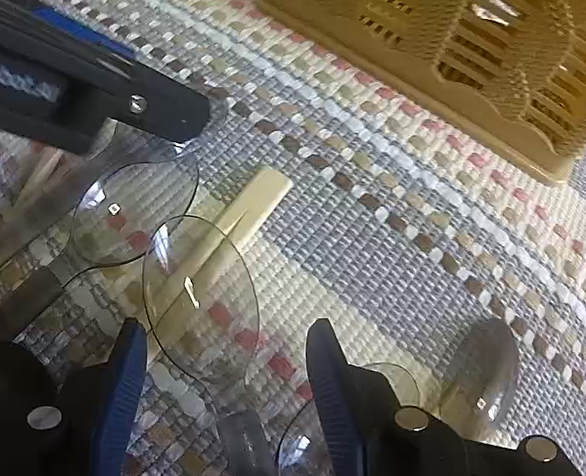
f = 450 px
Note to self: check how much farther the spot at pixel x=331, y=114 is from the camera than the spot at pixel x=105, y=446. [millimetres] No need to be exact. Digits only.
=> 121
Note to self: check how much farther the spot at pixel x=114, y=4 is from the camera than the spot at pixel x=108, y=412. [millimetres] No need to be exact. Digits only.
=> 127
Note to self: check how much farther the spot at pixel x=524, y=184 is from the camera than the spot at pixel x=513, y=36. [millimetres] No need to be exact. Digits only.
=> 37
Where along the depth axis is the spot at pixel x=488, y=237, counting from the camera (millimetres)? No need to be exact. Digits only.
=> 182
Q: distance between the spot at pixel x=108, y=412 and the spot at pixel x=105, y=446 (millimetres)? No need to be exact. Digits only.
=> 8
